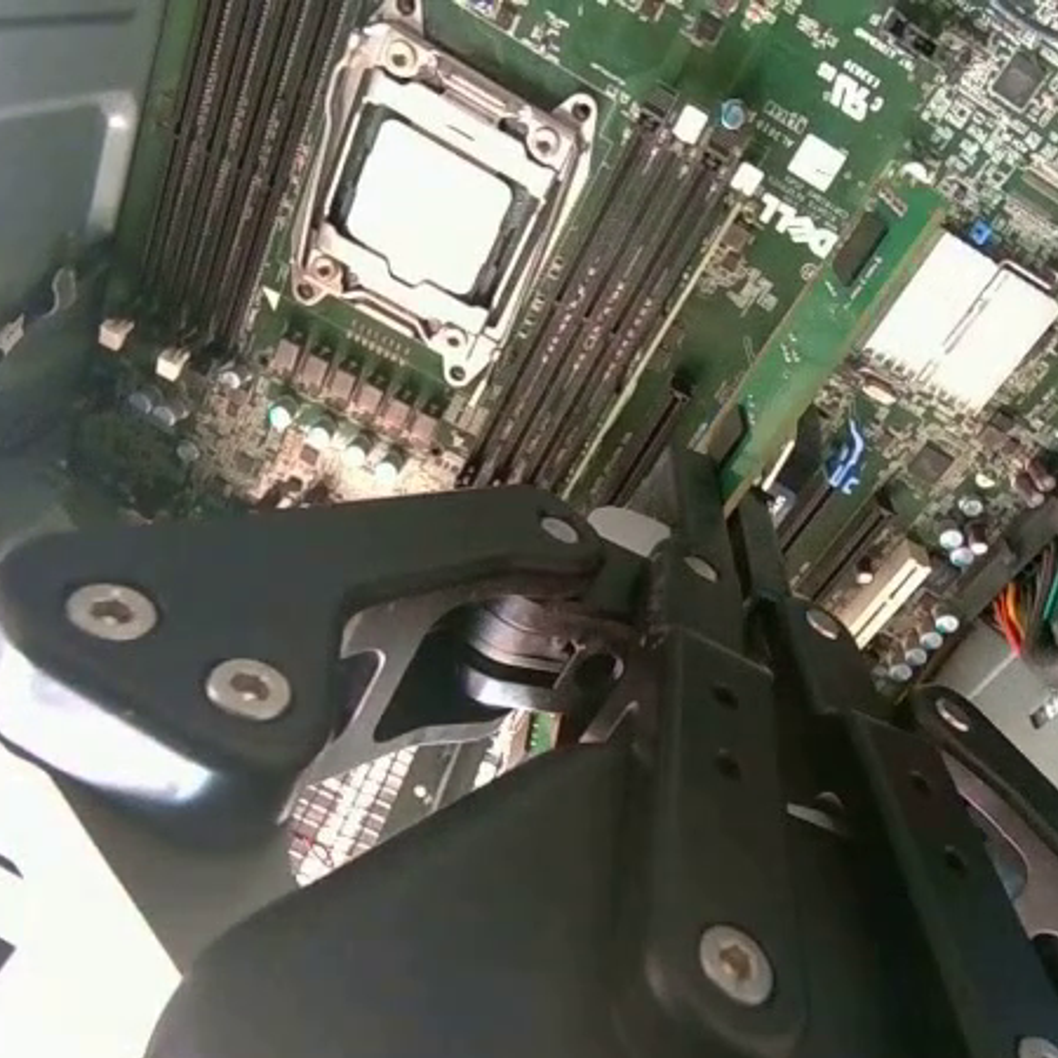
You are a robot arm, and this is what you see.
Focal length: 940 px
In the real world, how wide is the CPU socket located at 447,182?
Answer:
Approximately 7.6 cm.
Compute the depth of the CPU socket located at 447,182 in camera coordinates.
Answer:
27.8 cm or so.
